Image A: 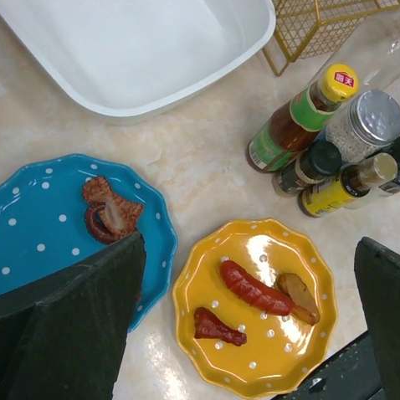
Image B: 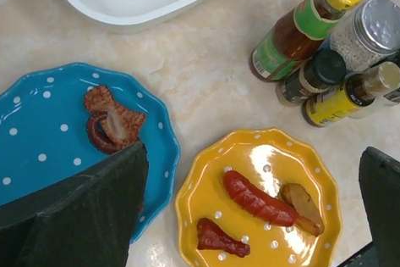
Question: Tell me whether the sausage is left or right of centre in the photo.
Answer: right

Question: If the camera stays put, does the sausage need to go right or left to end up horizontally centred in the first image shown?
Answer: left

